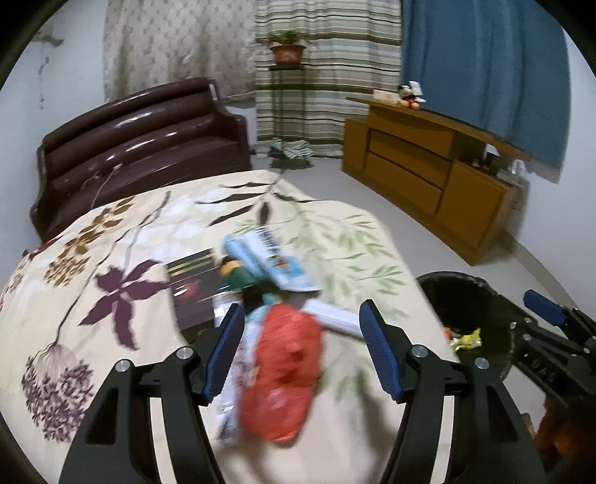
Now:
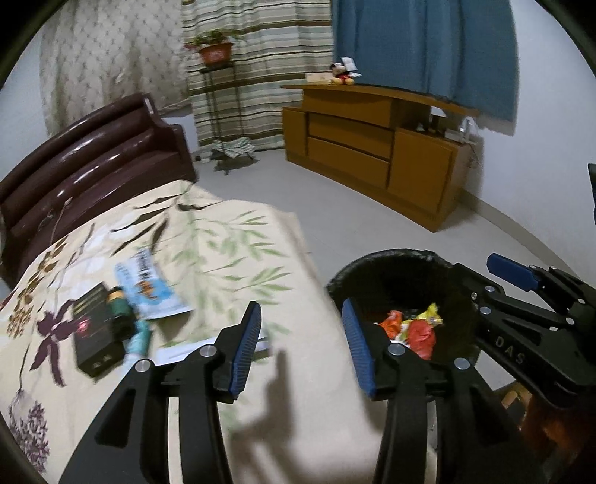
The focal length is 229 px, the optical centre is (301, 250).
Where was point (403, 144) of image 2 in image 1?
[458, 176]
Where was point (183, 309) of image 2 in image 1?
[313, 288]
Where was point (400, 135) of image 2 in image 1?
[457, 168]
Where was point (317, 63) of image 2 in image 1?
[383, 81]
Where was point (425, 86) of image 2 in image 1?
[484, 122]
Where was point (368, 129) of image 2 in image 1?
[428, 155]
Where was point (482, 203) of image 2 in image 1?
[519, 245]
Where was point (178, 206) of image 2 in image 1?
[274, 194]
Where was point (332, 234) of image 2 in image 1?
hidden
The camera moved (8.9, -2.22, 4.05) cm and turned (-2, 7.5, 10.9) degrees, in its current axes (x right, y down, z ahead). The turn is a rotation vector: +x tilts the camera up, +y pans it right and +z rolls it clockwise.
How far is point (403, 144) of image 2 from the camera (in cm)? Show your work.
Match in image 1: (458, 176)
Lens distortion: too large to triangulate
Estimated depth ≈ 98.5 cm
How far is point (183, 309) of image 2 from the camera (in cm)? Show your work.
Match in image 1: (313, 288)
Lens distortion: too large to triangulate
Estimated depth ≈ 17.0 cm
